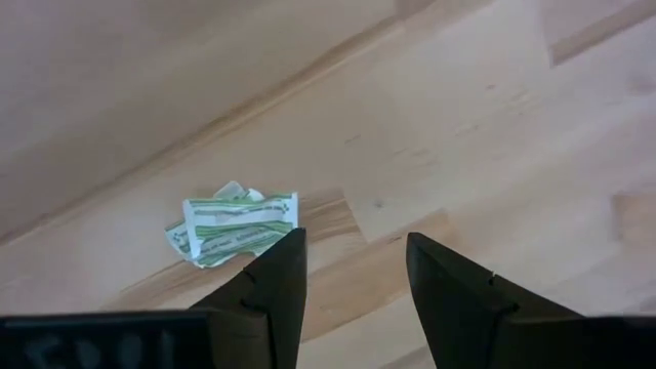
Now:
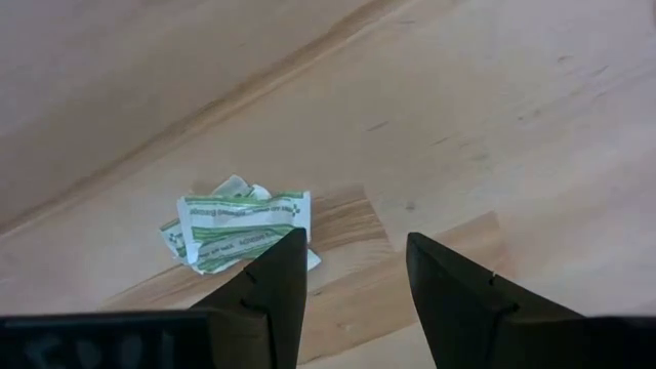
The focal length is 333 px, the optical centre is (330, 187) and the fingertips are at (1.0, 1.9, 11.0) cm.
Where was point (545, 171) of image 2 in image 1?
[482, 174]
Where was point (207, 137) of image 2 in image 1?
[210, 150]
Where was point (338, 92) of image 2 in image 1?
[320, 113]
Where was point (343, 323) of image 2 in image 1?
[325, 306]
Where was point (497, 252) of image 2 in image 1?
[449, 240]
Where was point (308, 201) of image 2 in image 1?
[296, 201]
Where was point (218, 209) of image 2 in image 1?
[219, 210]
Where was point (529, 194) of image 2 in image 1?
[471, 192]
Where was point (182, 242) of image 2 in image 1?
[186, 239]
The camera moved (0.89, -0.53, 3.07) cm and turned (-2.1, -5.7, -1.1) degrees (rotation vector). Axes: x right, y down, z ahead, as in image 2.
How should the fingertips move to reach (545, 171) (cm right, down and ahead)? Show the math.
Same point in image 1: (482, 174)
Lens distortion: small, but the shift is too small to rely on once the turn is undone
Depth ≈ 14.5 cm
Right of the camera = (x - centre x) * depth / focal length = (545 - 330) * 14.5 / 333 = 9.4 cm
Down from the camera = (y - centre y) * depth / focal length = (171 - 187) * 14.5 / 333 = -0.7 cm
Offset = (right, down, depth) - fingertips = (9.4, -0.7, 14.5) - (1.0, 1.9, 11.0) = (8.4, -2.6, 3.5) cm
Between the fingers? no
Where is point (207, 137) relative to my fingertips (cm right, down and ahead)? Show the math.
Same point in image 1: (210, 150)
Lens distortion: small
Without the rotation = (210, 150) rotated by (2.1, 5.7, 1.1) degrees = (247, 137)
Disparity in x = 247 - 207 = 40 px
Pixels from centre = 247 - 330 = -83 px
Depth = (focal length * move right - pixels from centre * move ahead) / disparity = (333 * 0.89 - (-83) * 3.07) / 40 = (296.37 - (-254.81)) / 40 = 551.18 / 40 = 13.8 cm
Right of the camera = (x - centre x) * depth / focal length = (207 - 330) * 13.8 / 333 = -5.1 cm
Down from the camera = (y - centre y) * depth / focal length = (137 - 187) * 13.8 / 333 = -2.1 cm
Offset = (right, down, depth) - fingertips = (-5.1, -2.1, 13.8) - (1.0, 1.9, 11.0) = (-6.1, -4.0, 2.8) cm
Between the fingers? no
